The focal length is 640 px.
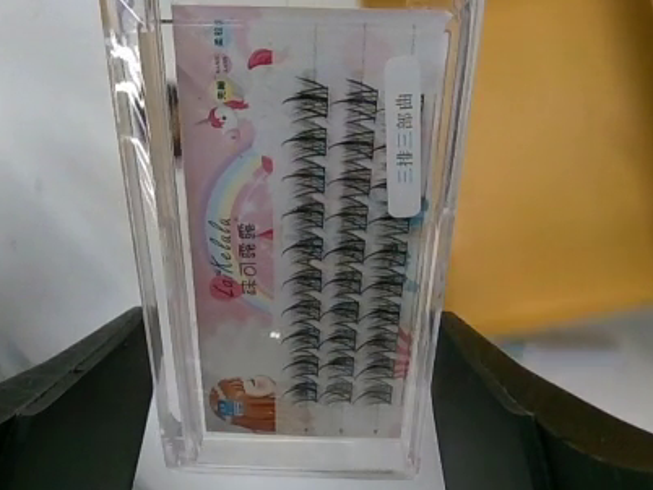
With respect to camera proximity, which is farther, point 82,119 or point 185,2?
point 82,119

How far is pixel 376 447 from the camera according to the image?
16.3 centimetres

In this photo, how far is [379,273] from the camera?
136 millimetres

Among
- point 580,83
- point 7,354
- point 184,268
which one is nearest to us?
point 184,268

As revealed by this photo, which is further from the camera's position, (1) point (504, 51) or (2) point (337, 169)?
(1) point (504, 51)

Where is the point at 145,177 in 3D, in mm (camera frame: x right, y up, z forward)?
(-36, 13, 126)

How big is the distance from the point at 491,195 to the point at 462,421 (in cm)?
20.8

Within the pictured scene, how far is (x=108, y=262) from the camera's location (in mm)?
399

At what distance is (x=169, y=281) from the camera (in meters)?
0.14

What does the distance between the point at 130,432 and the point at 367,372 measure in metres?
0.06

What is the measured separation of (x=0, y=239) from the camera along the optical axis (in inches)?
16.06

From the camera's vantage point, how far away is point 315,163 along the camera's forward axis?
0.401ft

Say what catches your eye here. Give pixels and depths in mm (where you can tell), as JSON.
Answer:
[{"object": "open yellow drawer", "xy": [562, 150], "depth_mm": 301}, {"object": "clear lash pack", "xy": [299, 223]}]

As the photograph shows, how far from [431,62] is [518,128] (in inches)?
8.13

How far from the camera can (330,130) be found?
0.390 ft

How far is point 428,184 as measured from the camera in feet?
0.41

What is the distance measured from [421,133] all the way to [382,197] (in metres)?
0.01

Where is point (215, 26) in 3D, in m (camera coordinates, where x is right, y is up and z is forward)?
(-0.019, 0.038, 0.109)
